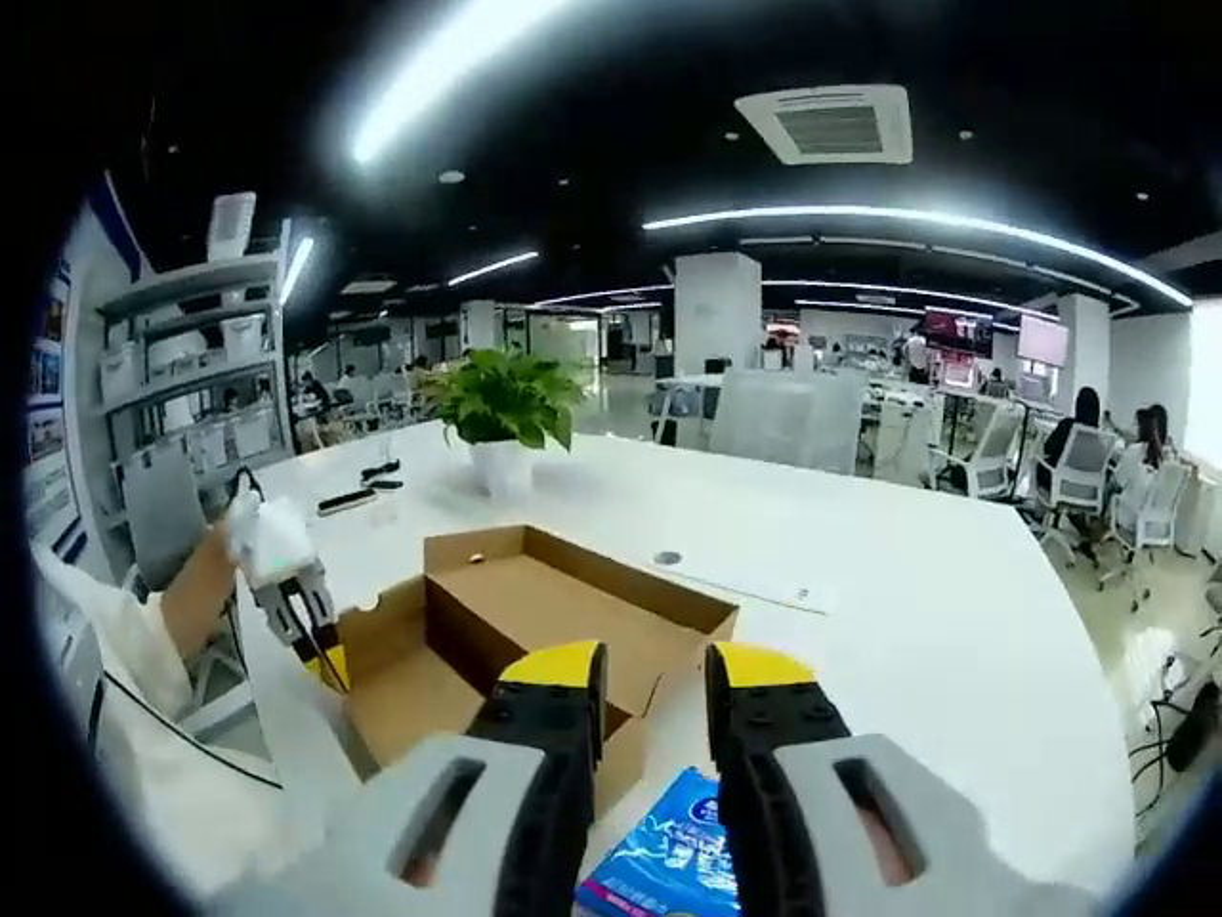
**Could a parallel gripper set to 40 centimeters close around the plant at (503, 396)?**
Yep.

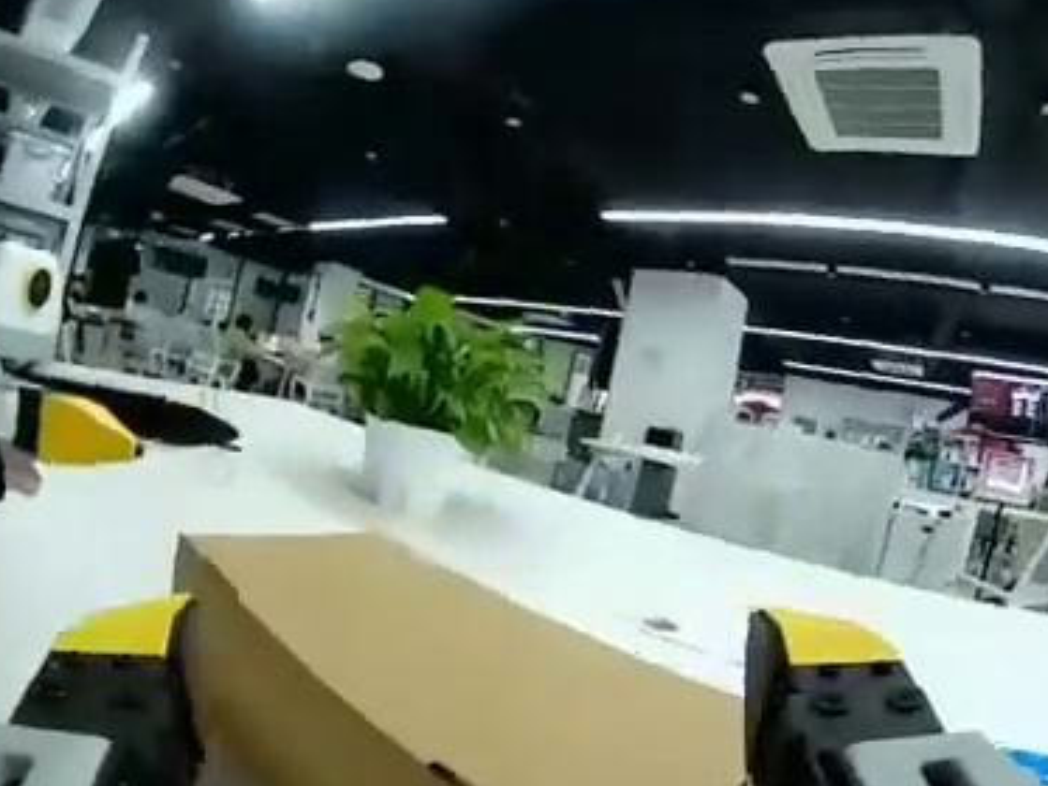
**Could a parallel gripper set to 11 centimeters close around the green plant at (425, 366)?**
Nope.

